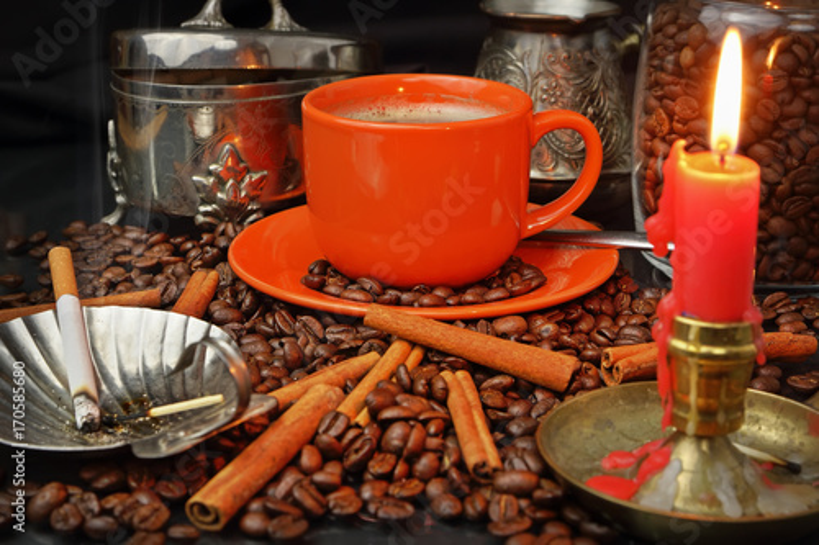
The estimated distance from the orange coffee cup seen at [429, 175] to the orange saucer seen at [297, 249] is 0.08 metres.
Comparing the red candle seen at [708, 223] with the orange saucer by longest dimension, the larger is the orange saucer.
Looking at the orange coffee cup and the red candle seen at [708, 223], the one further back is the orange coffee cup.
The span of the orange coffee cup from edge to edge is 0.07 metres.
